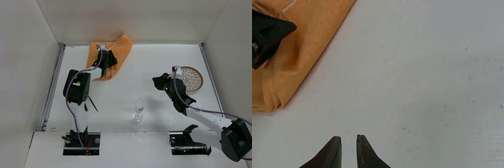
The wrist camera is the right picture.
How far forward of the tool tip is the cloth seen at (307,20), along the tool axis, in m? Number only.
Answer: 0.360
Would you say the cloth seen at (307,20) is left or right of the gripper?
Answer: left
